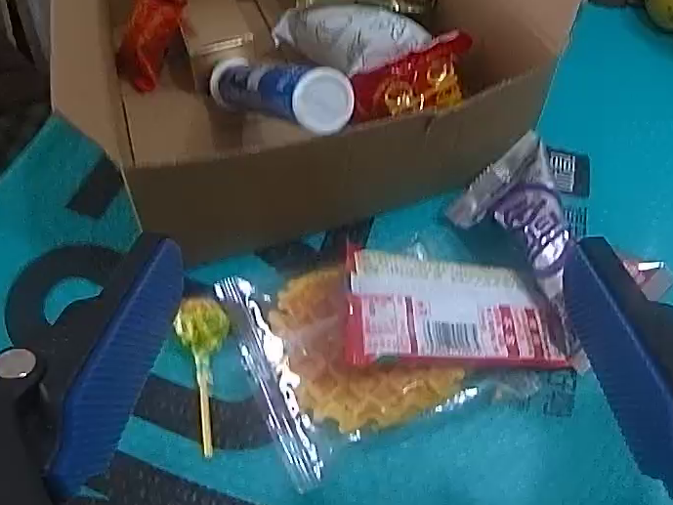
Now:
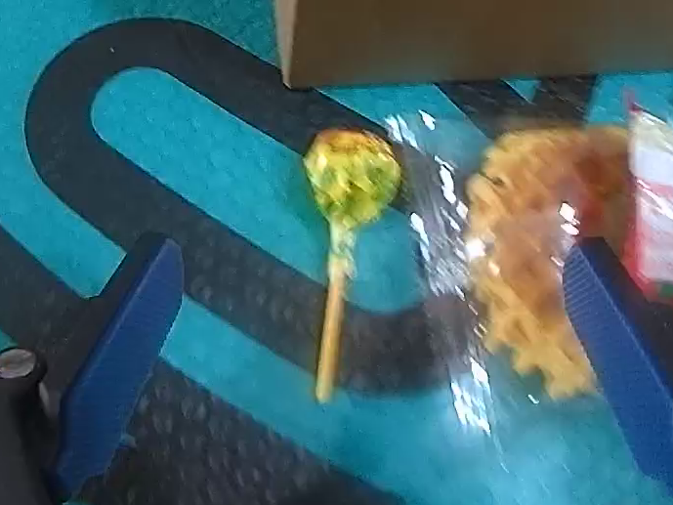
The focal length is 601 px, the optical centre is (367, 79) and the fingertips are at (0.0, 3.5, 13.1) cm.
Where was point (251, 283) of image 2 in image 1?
[157, 397]
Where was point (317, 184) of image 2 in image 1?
[180, 332]
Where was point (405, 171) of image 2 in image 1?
[230, 315]
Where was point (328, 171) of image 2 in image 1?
[183, 324]
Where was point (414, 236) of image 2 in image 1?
[242, 353]
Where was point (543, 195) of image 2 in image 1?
[309, 314]
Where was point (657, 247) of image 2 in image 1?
[375, 334]
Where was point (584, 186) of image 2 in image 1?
[336, 303]
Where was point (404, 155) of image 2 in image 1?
[228, 306]
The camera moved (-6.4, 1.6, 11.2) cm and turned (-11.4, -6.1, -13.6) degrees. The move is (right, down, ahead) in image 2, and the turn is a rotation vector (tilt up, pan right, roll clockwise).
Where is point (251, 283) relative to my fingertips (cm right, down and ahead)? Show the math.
In image 1: (157, 397)
Lens distortion: too large to triangulate
Estimated depth: about 16.0 cm
Right of the camera: about -3.3 cm
Down from the camera: about 5.8 cm
Offset = (right, down, depth) - fingertips = (-3.3, 5.8, 16.0) - (0.0, 3.5, 13.1) = (-3.3, 2.3, 2.9) cm
Is that point where the fingertips would close? no
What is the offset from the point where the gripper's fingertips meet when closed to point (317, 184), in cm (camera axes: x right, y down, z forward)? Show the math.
In image 1: (180, 332)
Lens distortion: too large to triangulate
Estimated depth: about 16.5 cm
Right of the camera = (x - centre x) * depth / focal length = (317 - 367) * 16.5 / 601 = -1.4 cm
Down from the camera = (y - centre y) * depth / focal length = (184 - 79) * 16.5 / 601 = 2.9 cm
Offset = (right, down, depth) - fingertips = (-1.4, 2.9, 16.5) - (0.0, 3.5, 13.1) = (-1.4, -0.6, 3.4) cm
Is that point where the fingertips would close? no
